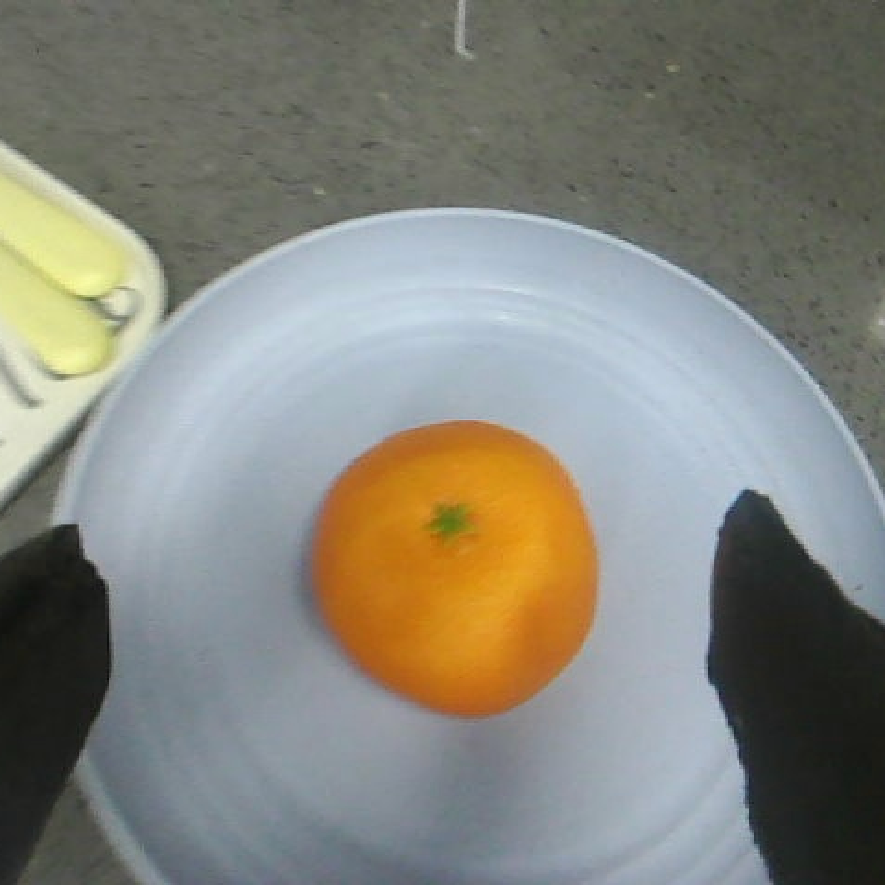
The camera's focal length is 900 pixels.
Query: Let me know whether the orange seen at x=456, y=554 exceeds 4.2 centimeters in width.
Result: Yes.
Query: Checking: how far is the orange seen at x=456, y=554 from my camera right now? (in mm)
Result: It's about 197 millimeters away.
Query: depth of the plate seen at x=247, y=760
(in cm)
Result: Around 23.2 centimeters.
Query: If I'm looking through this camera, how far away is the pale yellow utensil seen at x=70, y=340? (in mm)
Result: About 275 millimeters from the camera.
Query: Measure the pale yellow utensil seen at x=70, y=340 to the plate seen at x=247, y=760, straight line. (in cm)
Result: Close to 13.4 centimeters.
